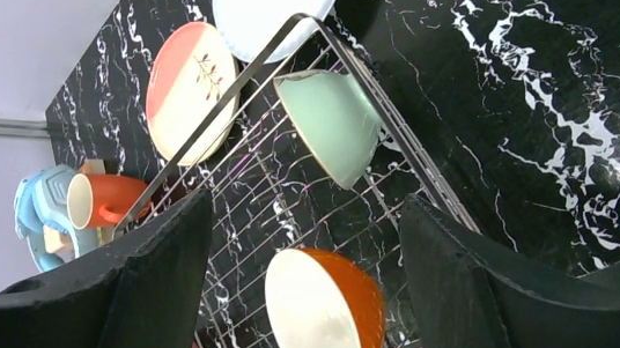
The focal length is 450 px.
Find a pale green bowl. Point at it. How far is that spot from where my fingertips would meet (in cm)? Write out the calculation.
Where the fingertips would meet: at (302, 206), depth ≈ 14.9 cm
Pale green bowl: at (330, 110), depth ≈ 36.3 cm
Forward = object depth - fingertip depth = 36.3 - 14.9 = 21.4 cm
Right of the fingertips ≈ 2.0 cm
Down from the fingertips ≈ -4.9 cm
Straight-line distance = sqrt(forward^2 + right^2 + down^2) = sqrt(21.4^2 + 2.0^2 + (-4.9)^2) = 22.0 cm
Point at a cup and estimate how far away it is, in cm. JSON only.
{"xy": [319, 309], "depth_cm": 37.8}
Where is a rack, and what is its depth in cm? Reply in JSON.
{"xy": [275, 200], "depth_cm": 55.7}
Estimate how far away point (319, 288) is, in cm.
36.7
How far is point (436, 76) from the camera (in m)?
0.43
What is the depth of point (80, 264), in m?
0.09
